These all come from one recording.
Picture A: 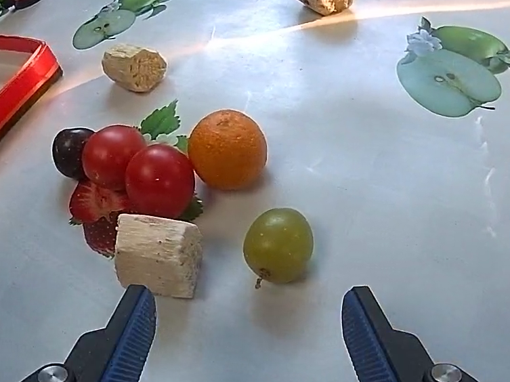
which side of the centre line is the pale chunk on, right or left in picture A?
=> left
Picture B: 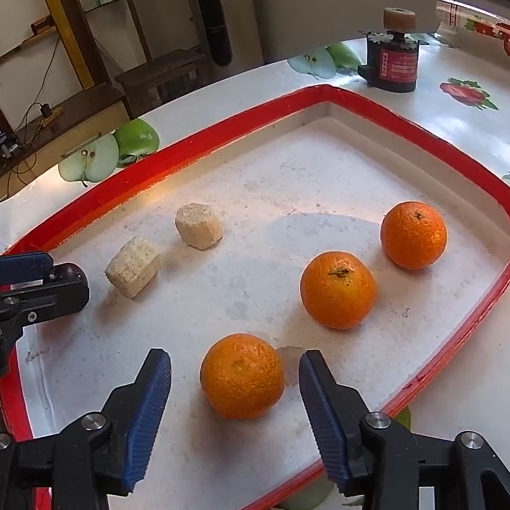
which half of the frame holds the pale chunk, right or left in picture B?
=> left
